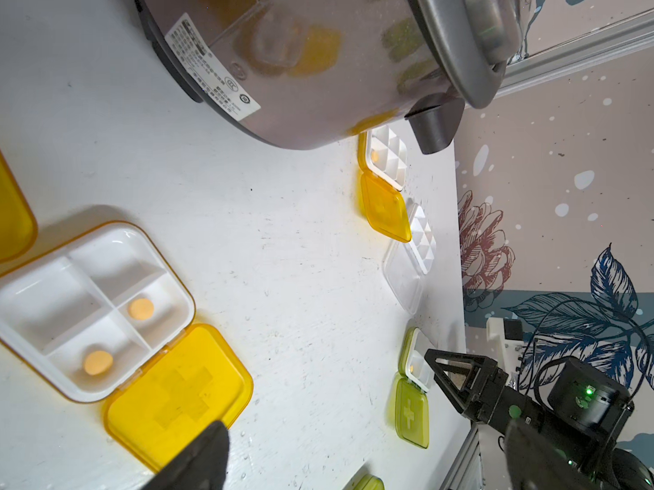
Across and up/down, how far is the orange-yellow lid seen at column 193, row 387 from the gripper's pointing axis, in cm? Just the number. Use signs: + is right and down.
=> (-11.2, 6.9)
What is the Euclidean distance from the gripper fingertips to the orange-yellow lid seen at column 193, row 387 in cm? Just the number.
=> 15.3
